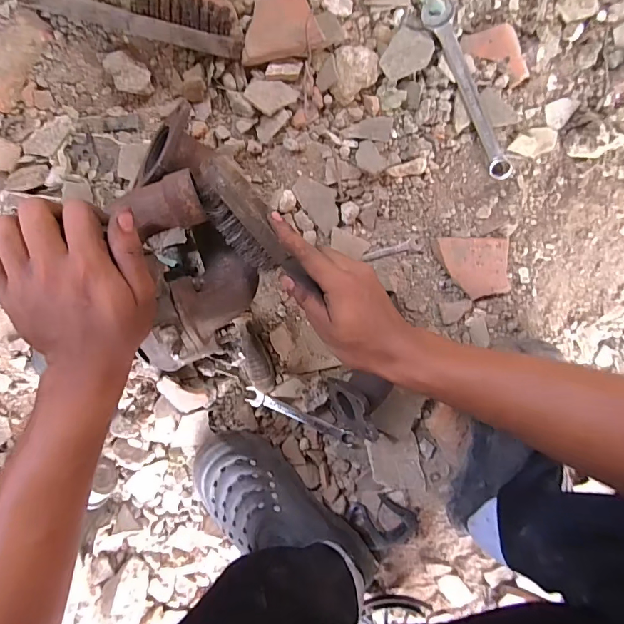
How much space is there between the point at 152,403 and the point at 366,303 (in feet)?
1.040

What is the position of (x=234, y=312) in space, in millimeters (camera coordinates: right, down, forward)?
(-79, -1, 414)

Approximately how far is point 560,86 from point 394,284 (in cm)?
29.6

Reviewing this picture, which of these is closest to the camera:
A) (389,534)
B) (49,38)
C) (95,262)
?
(95,262)

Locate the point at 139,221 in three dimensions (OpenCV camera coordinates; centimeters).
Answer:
(-15.2, -8.0, 34.5)

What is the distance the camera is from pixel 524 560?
0.458m

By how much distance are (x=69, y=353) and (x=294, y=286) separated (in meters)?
0.189

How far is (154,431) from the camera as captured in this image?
52.6cm

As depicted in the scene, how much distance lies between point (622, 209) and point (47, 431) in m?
0.643

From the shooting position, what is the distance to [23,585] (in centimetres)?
26.9

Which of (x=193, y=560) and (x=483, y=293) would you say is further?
(x=193, y=560)

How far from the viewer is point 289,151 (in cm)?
46.1

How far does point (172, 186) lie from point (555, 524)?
1.566 feet

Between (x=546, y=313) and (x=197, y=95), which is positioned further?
(x=546, y=313)

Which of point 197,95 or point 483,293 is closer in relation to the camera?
point 197,95

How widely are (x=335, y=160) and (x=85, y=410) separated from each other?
0.351 meters

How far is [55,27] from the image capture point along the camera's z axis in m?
0.406

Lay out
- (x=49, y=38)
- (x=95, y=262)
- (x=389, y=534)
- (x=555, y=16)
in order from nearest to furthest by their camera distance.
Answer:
(x=95, y=262)
(x=49, y=38)
(x=555, y=16)
(x=389, y=534)

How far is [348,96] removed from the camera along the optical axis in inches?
17.77

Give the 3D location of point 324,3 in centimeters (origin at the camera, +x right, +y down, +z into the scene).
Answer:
(1.3, -34.6, 43.0)

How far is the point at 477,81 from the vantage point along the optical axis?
0.460 m

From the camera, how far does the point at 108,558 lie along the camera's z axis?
0.554 metres

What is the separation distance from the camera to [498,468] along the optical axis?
1.630 ft
